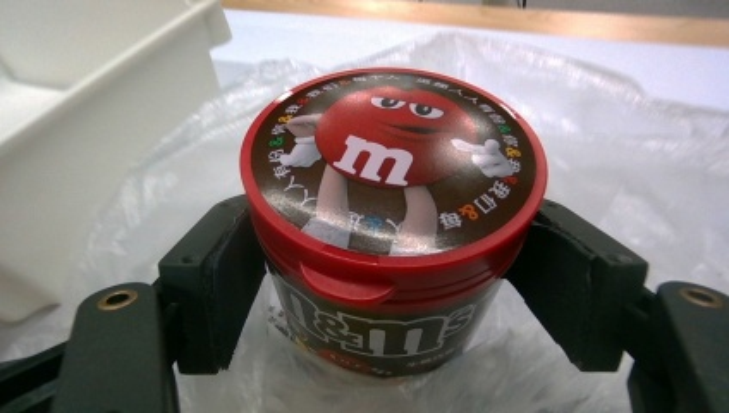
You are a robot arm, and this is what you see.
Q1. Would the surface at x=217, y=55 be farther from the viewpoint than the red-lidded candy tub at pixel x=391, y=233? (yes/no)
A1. yes

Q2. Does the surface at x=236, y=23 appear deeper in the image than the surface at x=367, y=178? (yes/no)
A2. yes

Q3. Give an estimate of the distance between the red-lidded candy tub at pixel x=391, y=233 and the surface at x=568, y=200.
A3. 153 millimeters

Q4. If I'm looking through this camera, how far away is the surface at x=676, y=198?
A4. 177 millimeters

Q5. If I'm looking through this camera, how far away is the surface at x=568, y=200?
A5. 184 millimeters

